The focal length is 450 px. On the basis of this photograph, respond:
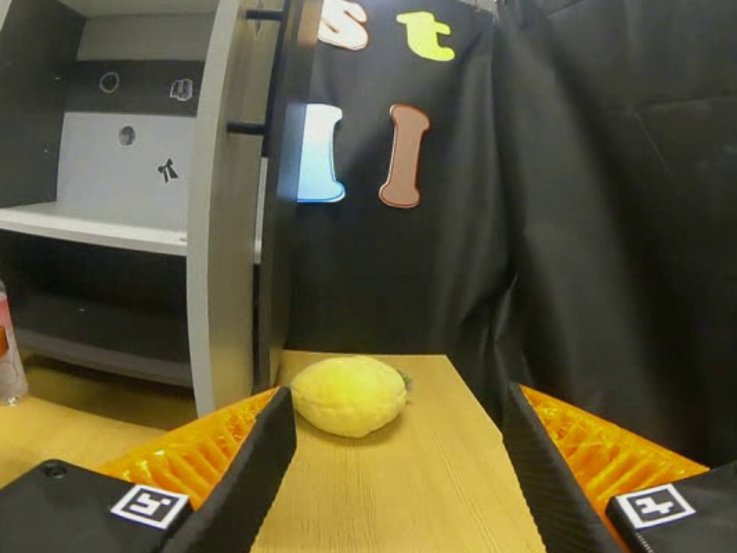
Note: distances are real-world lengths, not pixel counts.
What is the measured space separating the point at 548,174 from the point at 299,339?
2.729 feet

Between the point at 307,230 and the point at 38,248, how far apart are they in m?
0.654

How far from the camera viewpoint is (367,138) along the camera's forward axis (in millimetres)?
1075

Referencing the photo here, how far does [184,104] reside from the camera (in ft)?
2.461

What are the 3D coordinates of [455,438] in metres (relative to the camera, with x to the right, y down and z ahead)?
(0.148, 0.338, 0.739)

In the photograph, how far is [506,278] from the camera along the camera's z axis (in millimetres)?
1253

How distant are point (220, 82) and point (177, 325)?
0.581 m

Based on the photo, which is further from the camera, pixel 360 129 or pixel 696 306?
pixel 360 129

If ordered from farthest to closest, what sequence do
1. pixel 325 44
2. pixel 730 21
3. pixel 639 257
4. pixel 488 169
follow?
pixel 488 169, pixel 325 44, pixel 639 257, pixel 730 21

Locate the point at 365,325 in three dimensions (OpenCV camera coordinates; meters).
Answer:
(-0.009, 0.155, 1.220)

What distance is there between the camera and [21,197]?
0.625 metres

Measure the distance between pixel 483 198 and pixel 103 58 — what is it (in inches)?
43.07

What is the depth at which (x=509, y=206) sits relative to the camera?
1.211m

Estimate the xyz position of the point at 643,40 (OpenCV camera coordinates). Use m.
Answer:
(0.630, -0.584, 0.721)

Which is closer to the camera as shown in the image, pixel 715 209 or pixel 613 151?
pixel 715 209

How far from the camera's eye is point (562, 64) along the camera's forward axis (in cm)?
99.3

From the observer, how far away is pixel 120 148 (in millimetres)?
750

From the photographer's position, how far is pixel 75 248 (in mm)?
750

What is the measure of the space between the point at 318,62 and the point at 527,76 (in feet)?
2.039

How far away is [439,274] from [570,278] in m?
0.387

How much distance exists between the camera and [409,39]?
3.730 feet

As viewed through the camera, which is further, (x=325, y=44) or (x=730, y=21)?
(x=325, y=44)

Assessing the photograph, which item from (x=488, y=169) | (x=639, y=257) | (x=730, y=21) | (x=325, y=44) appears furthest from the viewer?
(x=488, y=169)
